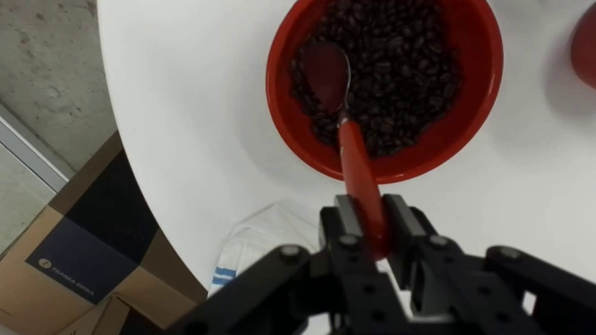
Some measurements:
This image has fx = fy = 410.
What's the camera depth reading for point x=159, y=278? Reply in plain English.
Somewhere near 73.4 cm.
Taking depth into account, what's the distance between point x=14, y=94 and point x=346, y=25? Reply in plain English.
I'd say 117.0 cm.
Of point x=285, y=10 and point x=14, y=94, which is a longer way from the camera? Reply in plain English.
Point x=14, y=94 sits farther back.
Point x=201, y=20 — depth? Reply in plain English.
It's about 32.4 cm away.
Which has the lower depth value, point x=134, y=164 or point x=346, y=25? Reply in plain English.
The nearer one is point x=346, y=25.
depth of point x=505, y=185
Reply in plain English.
It's 38.9 cm away.
